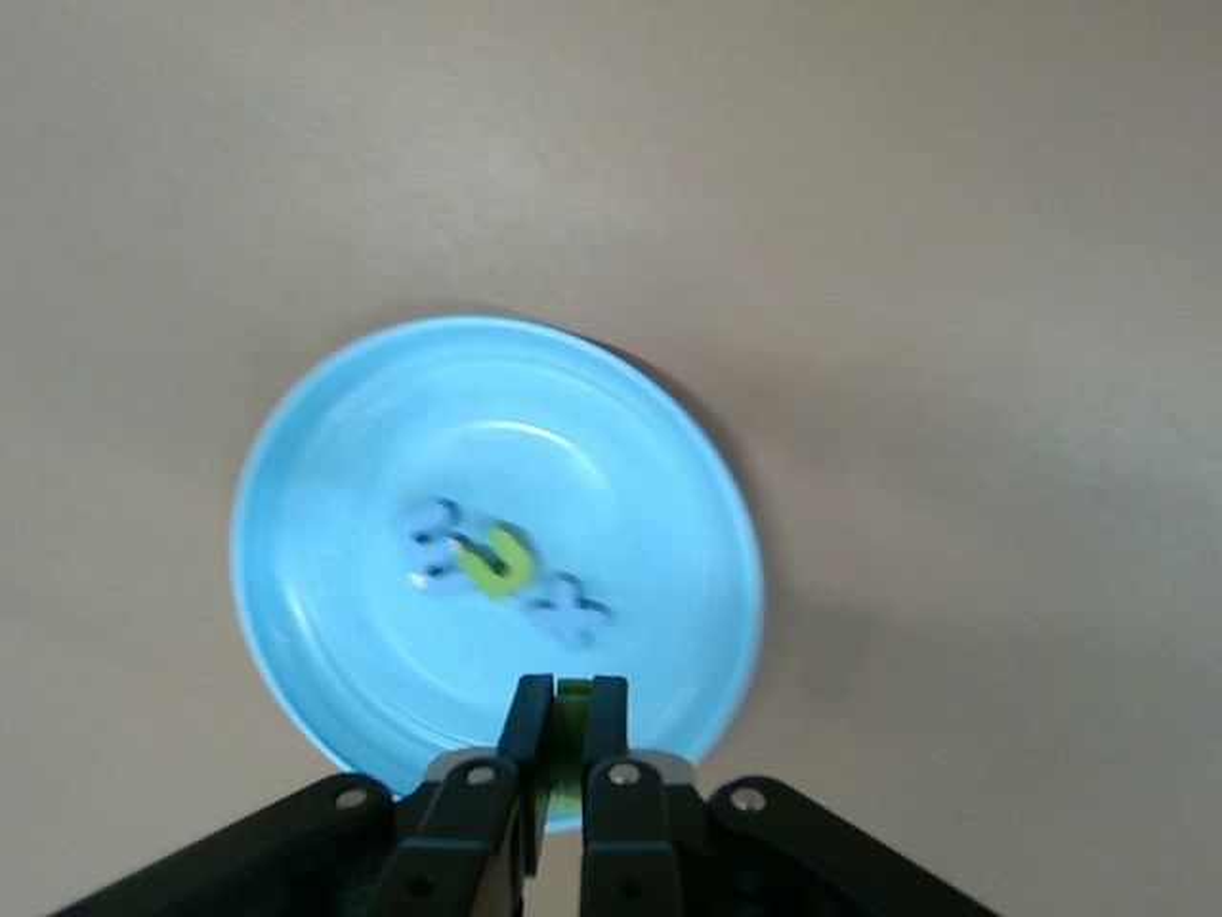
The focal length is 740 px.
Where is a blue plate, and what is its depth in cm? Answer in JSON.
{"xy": [499, 419], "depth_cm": 27.5}
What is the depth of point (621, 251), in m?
0.264
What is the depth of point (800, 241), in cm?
25.5
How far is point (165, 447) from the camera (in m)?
0.305
